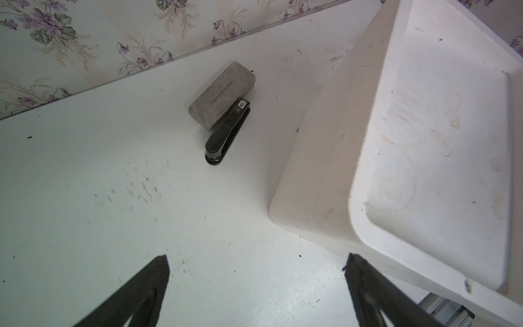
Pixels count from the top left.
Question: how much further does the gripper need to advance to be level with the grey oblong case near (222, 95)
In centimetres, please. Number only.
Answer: 35.7

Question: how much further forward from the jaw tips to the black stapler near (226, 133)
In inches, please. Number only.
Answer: 11.1

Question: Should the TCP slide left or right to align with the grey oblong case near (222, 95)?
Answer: left

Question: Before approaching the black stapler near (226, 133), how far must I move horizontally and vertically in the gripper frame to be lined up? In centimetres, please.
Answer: 6.2 left, then 2.8 down

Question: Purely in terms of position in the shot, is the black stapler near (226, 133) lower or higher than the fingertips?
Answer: higher

